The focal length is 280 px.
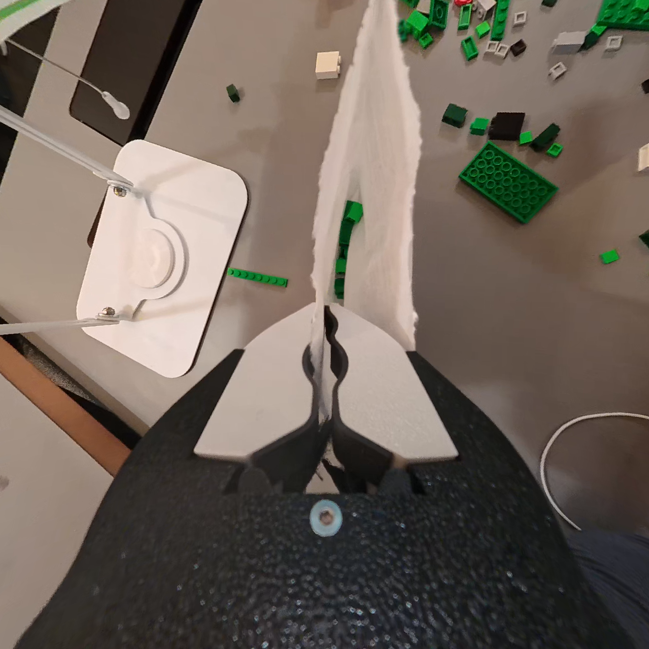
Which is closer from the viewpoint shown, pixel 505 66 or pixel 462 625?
pixel 462 625

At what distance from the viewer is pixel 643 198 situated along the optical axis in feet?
0.661

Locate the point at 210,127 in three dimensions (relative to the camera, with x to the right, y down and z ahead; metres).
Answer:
(-0.115, -0.199, 0.281)

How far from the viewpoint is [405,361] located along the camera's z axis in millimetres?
91

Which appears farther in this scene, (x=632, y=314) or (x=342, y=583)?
(x=632, y=314)

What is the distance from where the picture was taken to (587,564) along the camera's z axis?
6.65 inches

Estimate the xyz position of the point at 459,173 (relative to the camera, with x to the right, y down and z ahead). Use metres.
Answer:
(0.111, -0.124, 0.230)

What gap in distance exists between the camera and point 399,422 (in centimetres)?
7.1

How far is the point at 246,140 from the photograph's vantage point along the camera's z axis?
0.894ft

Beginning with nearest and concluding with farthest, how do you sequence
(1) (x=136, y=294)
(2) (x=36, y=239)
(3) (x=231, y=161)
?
(3) (x=231, y=161), (1) (x=136, y=294), (2) (x=36, y=239)

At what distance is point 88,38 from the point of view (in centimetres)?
31.0

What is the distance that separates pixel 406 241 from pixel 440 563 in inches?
3.46

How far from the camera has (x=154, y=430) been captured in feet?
0.224

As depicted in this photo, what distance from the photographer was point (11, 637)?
316 millimetres

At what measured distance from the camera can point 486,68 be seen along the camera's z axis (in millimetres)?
221

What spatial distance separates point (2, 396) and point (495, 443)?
461 mm

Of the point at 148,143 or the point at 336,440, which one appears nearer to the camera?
the point at 336,440

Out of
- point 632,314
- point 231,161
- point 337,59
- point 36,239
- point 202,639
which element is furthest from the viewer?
point 36,239

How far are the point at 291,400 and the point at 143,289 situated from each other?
0.974 ft

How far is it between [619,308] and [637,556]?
0.525 ft

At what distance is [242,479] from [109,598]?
0.024 m

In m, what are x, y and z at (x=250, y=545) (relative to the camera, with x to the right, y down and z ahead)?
(-0.012, 0.037, 0.046)

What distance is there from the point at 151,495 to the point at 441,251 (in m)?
0.244
